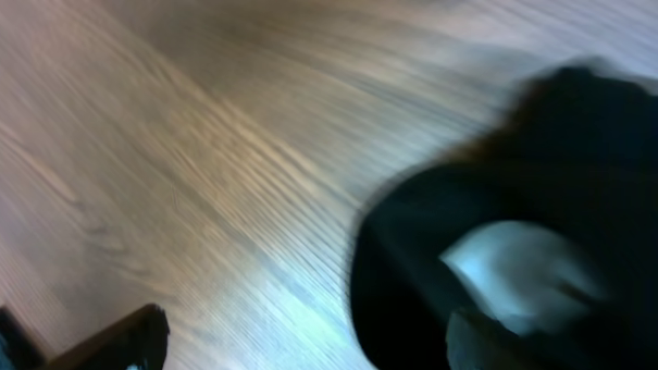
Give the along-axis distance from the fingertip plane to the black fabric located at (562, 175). roughly 85 mm
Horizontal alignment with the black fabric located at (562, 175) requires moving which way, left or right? right
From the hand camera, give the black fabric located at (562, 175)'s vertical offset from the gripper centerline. up: 10 mm
